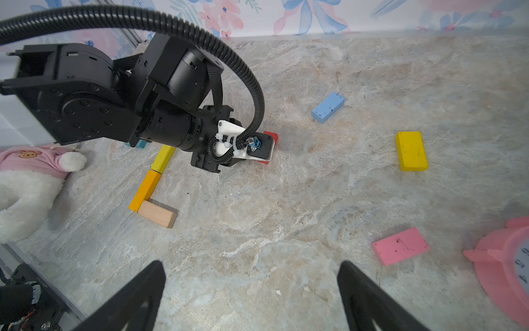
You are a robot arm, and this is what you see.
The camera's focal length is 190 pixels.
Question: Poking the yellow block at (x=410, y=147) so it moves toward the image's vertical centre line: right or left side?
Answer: right

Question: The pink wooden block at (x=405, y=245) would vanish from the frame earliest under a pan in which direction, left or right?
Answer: left

